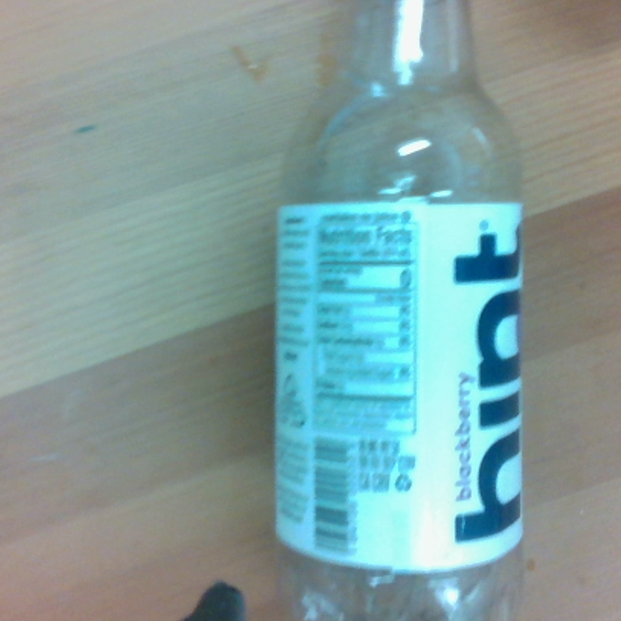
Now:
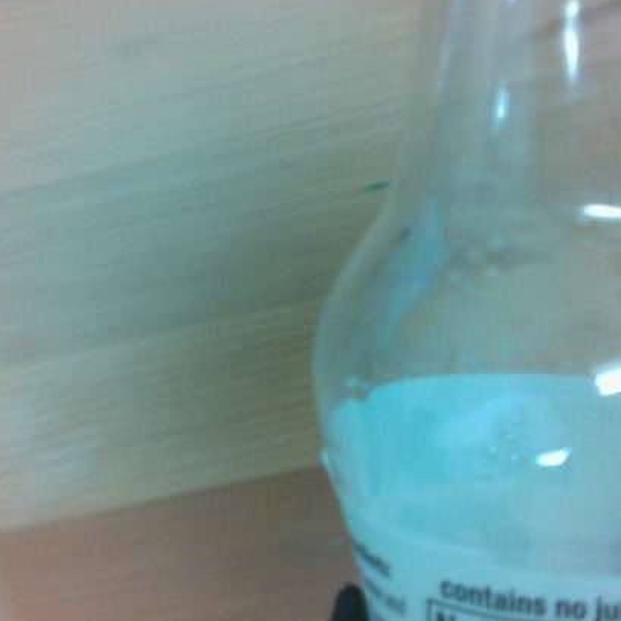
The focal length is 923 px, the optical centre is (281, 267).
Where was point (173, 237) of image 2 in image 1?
out of view
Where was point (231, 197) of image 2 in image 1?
out of view
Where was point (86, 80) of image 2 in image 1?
out of view
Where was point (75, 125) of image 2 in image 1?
out of view
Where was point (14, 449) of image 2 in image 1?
out of view
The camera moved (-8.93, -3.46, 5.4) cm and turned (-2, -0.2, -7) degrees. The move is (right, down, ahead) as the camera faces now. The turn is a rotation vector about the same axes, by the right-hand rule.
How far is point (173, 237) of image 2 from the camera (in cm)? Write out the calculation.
Match in image 1: out of view, so can't triangulate
Estimated depth ≈ 20.9 cm
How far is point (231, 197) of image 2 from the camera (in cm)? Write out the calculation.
Match in image 1: out of view, so can't triangulate
Estimated depth ≈ 20.8 cm
